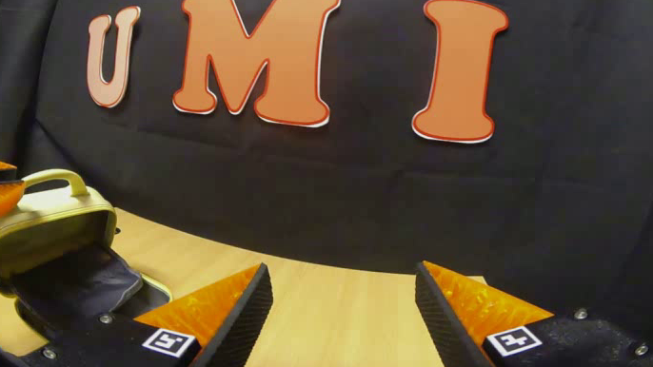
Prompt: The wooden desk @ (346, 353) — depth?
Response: 0.445 meters.

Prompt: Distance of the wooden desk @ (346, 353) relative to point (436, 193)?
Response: 0.365 meters.

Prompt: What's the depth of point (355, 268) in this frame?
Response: 0.685 meters.

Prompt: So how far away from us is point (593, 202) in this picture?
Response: 0.496 meters.

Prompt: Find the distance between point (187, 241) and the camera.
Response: 0.759 meters.

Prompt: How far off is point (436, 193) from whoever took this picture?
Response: 0.568 meters.

